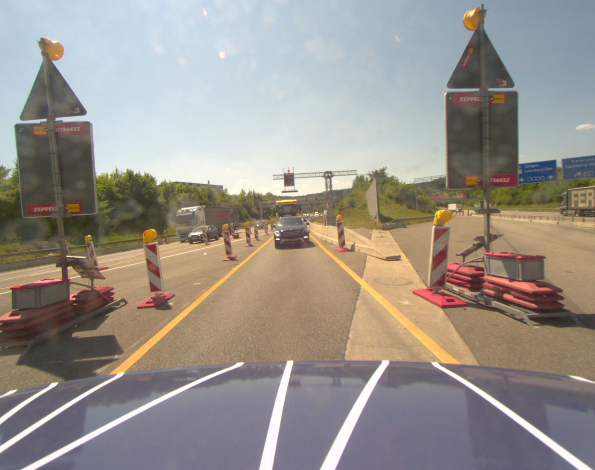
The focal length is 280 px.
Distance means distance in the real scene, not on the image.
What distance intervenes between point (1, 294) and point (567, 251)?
63.2 feet

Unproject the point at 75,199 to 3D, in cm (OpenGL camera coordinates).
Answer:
(-375, 60, -464)

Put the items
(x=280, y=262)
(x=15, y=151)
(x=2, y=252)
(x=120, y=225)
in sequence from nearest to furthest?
(x=15, y=151), (x=280, y=262), (x=2, y=252), (x=120, y=225)

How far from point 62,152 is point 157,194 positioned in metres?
51.0

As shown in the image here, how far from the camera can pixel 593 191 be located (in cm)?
3604

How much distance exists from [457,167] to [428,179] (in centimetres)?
5601

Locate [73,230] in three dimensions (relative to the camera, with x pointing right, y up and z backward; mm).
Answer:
(-28113, 554, -34581)

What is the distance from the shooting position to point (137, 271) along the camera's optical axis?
38.5 ft

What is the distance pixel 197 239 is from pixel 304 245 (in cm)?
1323

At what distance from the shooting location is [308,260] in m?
10.5

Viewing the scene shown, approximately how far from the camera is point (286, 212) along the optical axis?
29482 mm

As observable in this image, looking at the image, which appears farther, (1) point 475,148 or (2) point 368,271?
(2) point 368,271

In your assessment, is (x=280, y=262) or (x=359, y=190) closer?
(x=280, y=262)

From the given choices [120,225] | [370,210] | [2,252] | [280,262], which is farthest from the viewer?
[370,210]

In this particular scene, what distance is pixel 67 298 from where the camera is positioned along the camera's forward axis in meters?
4.87

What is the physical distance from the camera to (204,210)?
3275cm

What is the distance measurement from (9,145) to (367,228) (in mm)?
24533

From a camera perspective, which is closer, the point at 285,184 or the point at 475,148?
the point at 475,148

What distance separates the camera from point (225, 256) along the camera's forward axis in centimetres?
1469

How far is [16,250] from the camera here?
27001 mm

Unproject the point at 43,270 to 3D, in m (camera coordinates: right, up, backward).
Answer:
(-14.14, -1.95, -15.47)

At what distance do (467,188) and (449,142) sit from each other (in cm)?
80

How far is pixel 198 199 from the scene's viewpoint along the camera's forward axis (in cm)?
6463
